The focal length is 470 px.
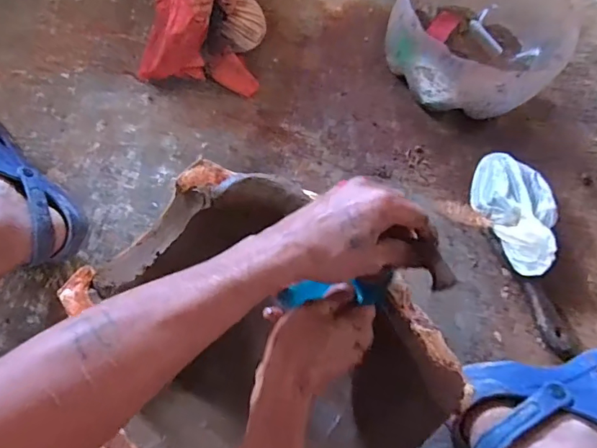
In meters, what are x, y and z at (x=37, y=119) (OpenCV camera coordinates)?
(-0.382, -0.153, 0.632)

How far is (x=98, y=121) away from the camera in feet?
2.100

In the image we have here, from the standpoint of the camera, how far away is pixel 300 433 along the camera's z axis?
0.361m

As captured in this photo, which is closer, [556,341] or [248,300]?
[248,300]

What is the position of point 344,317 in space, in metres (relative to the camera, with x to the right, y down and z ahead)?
(0.037, 0.081, 0.431)

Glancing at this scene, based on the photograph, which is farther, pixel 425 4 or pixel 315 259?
pixel 425 4

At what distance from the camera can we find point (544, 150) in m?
0.767

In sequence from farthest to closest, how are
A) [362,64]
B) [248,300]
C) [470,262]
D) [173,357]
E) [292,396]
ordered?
1. [362,64]
2. [470,262]
3. [292,396]
4. [248,300]
5. [173,357]

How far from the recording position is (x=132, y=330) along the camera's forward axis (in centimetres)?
28.3

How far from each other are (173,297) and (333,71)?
55.1 cm

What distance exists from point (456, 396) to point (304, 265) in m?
0.214

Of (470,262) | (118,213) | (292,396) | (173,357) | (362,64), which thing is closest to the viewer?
(173,357)

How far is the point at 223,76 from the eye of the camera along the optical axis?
677 mm

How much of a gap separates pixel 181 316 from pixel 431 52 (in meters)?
0.519

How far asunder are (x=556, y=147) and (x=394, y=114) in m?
0.244

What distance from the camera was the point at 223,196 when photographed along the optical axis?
1.496ft

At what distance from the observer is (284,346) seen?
396 millimetres

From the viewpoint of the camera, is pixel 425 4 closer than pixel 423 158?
No

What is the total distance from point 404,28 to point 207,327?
1.723ft

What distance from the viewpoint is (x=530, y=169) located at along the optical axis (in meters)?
0.680

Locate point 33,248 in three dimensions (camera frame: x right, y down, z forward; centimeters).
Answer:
(-29.5, 2.8, 48.7)

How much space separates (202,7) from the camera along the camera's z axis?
60.9 centimetres

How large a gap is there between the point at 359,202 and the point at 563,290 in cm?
42.9
